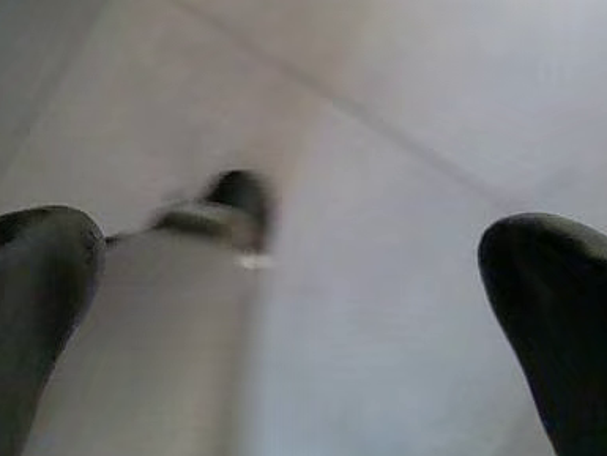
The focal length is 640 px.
1. Depth estimate for the point at (189, 85), please.
0.606 metres
2. Give me the range from the camera to the point at (301, 24).
0.611 metres
3. Find the depth of the point at (462, 201).
0.648 metres
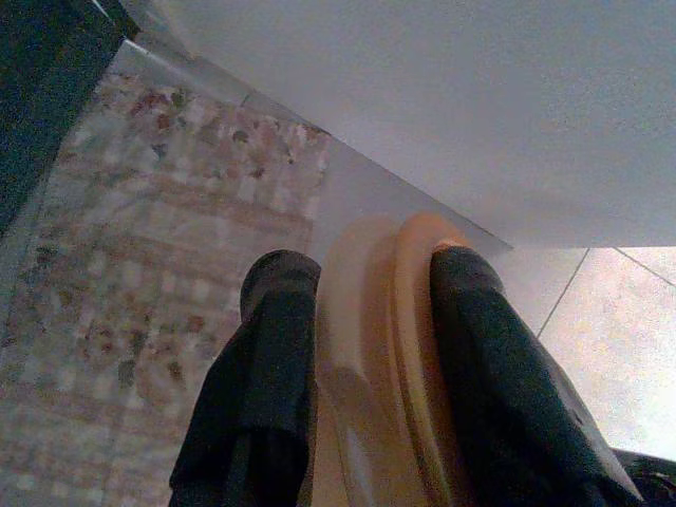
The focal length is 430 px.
4. Depth estimate for the point at (112, 157), please.
0.623 metres
5. Give me the range from the camera to the point at (166, 310).
0.634 metres
6. Find the depth of the point at (606, 161).
0.321 metres
